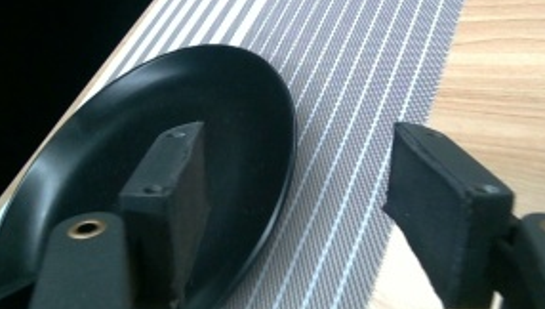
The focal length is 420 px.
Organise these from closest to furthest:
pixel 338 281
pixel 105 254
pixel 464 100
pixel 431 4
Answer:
pixel 105 254 → pixel 338 281 → pixel 464 100 → pixel 431 4

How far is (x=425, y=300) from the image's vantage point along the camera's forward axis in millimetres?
162

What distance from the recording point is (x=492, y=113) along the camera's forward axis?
191 mm

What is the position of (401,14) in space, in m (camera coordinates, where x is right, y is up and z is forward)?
(0.079, 0.087, 0.252)

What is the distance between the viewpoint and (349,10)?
275 millimetres

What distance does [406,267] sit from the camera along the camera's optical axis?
17.2cm

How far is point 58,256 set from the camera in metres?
0.06

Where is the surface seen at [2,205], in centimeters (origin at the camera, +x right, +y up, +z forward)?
(-22.1, -4.1, 33.6)

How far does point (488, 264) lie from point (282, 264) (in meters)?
0.13

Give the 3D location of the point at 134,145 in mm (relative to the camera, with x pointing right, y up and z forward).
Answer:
(-97, 6, 290)

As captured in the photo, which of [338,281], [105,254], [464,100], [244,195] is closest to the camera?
[105,254]

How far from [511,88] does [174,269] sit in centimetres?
18.2

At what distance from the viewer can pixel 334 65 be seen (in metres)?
0.25

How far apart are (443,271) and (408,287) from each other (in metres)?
0.09

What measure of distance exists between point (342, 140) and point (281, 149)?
3.4cm

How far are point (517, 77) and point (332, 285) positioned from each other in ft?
0.43

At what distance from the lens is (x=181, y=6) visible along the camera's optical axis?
0.39 metres

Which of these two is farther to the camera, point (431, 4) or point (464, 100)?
point (431, 4)

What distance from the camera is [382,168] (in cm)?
20.0

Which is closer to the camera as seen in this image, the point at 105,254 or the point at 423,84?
the point at 105,254

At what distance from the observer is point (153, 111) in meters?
0.30

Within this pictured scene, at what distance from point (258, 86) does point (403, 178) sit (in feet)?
0.52
